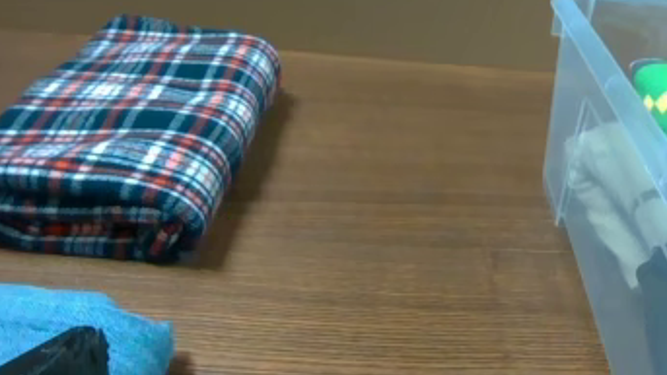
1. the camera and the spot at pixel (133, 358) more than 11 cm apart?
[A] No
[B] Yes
B
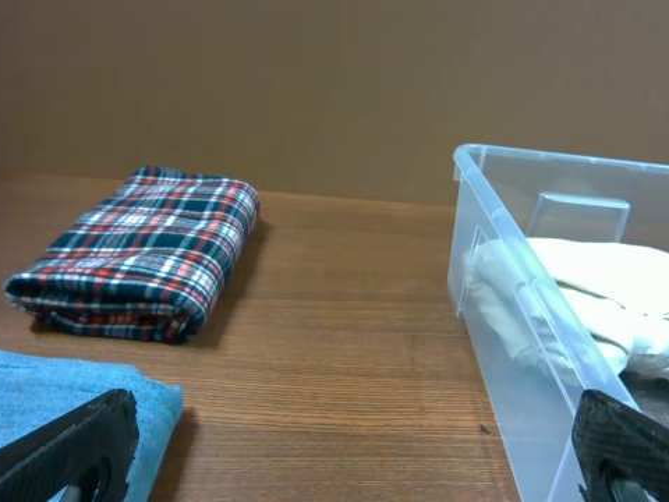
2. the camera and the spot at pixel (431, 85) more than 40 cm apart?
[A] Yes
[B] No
A
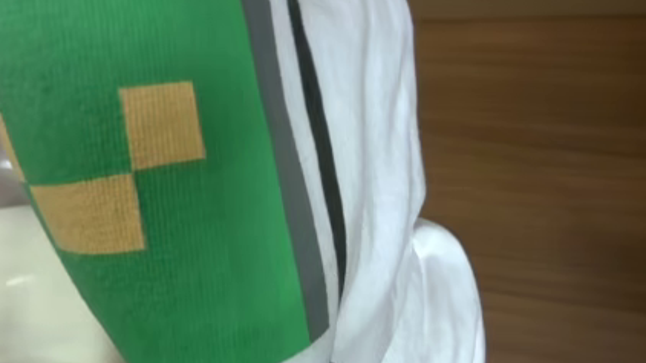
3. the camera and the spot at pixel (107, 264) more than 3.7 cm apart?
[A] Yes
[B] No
A
